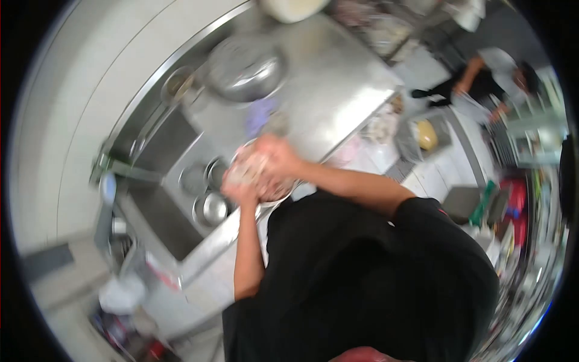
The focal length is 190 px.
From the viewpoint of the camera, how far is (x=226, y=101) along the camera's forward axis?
2.076ft

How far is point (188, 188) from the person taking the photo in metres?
0.912

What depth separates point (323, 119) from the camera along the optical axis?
0.688 m

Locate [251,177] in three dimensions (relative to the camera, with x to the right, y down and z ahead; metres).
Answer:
(-0.092, -0.008, 0.405)

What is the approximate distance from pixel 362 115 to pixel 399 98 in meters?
0.922

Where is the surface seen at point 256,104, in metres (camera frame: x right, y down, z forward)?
(-0.129, -0.277, 0.617)

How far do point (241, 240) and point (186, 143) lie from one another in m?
0.851

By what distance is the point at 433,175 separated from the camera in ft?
4.964

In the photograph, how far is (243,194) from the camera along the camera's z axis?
1.448 feet

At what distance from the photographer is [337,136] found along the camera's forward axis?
2.361 ft

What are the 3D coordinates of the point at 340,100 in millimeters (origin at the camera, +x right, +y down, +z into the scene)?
(209, -356, 742)

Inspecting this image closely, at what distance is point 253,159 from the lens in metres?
0.390

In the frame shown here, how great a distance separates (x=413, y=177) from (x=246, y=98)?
1.669 metres

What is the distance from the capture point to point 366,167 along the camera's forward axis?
1550mm

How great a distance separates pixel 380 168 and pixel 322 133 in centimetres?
111.4

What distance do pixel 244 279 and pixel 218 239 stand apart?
32.2 cm

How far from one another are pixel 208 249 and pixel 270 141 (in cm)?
54.1

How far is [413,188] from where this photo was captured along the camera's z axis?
159.3 centimetres
